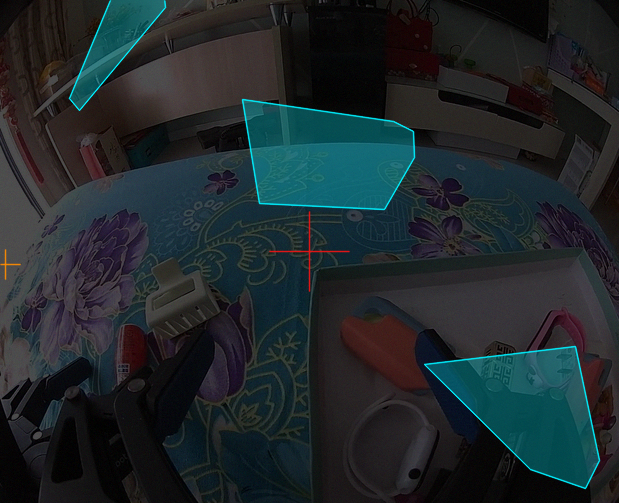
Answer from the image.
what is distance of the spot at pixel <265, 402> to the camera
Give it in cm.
13.9 cm
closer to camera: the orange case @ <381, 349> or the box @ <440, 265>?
the orange case
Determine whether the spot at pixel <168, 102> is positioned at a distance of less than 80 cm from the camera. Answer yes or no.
no
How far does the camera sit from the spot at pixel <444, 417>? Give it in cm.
11.7 cm
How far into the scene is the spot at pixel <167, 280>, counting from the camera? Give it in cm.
17.3 cm
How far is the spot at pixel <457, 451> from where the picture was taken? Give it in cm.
9.9 cm
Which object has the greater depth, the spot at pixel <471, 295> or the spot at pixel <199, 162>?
the spot at pixel <199, 162>
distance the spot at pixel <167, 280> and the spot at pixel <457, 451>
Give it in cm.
23.3 cm
